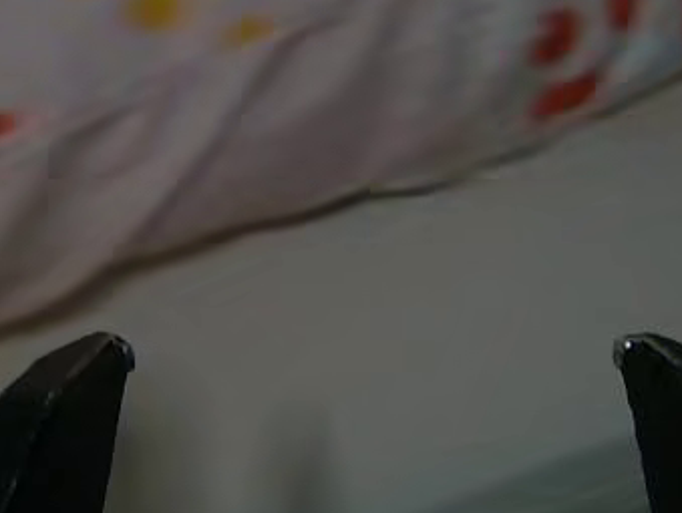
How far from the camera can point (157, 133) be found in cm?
24.9

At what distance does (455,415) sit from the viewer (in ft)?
1.09

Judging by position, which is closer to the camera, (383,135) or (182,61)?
(182,61)

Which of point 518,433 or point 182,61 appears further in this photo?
point 518,433

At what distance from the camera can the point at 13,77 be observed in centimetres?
22.8

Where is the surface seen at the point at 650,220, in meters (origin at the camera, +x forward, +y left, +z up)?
(0.385, -0.143, 0.017)

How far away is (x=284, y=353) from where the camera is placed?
1.064 ft

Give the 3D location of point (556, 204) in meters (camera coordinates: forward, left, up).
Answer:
(0.377, -0.097, 0.024)

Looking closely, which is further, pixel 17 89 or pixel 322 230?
pixel 322 230

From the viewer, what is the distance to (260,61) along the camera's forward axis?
0.26m

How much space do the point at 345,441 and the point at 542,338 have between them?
0.318 feet

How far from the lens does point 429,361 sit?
0.34 m

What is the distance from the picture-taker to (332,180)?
12.19 inches

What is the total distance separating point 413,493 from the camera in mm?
320

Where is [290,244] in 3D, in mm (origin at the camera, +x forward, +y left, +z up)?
(341, 21, 5)

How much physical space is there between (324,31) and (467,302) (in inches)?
5.37

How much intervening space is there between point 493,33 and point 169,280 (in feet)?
0.51

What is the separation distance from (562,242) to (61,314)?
215mm

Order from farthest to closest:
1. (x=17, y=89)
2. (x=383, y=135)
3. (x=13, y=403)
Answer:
(x=383, y=135) > (x=17, y=89) > (x=13, y=403)

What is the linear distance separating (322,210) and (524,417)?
0.12m

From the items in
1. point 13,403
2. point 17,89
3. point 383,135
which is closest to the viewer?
point 13,403

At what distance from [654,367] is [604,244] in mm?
281

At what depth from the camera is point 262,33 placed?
25.6 centimetres
